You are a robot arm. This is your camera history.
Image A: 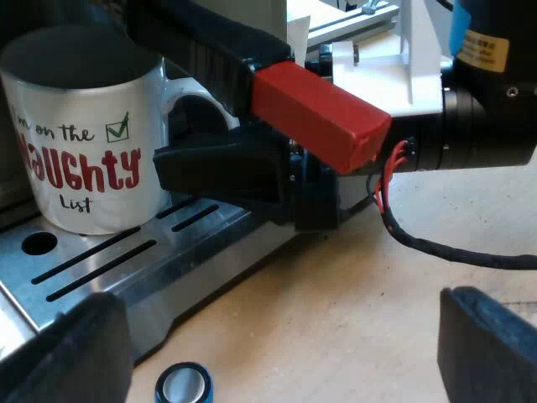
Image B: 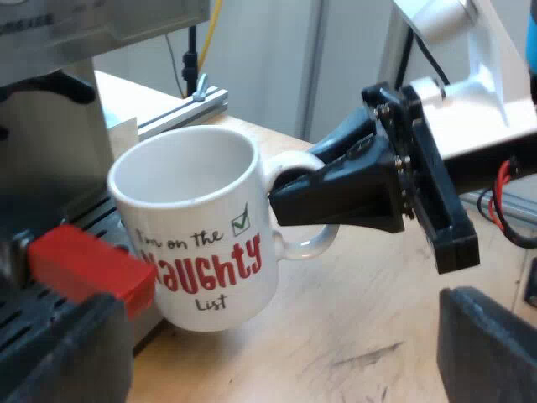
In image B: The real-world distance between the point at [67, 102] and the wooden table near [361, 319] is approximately 306 millimetres.
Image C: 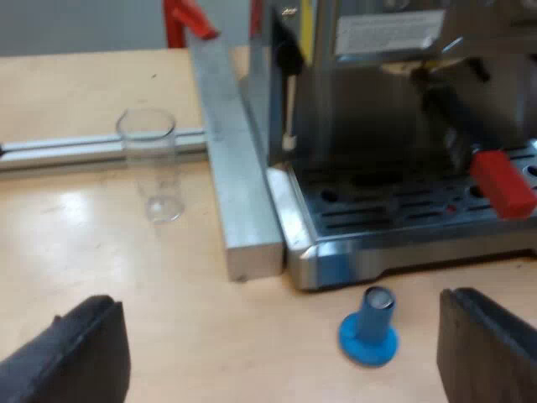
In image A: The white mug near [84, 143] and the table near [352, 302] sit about 203 millimetres from each other.
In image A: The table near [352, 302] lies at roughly 354 millimetres from the camera.
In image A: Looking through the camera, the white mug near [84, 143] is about 256 millimetres away.
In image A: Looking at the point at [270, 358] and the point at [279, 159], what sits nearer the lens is the point at [279, 159].
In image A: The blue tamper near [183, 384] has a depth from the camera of 223 millimetres.
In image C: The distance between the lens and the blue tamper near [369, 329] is 411 millimetres.
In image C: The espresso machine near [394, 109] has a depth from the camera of 509 millimetres.
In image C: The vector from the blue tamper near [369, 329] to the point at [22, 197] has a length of 399 millimetres.
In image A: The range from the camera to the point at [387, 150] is 281 millimetres.
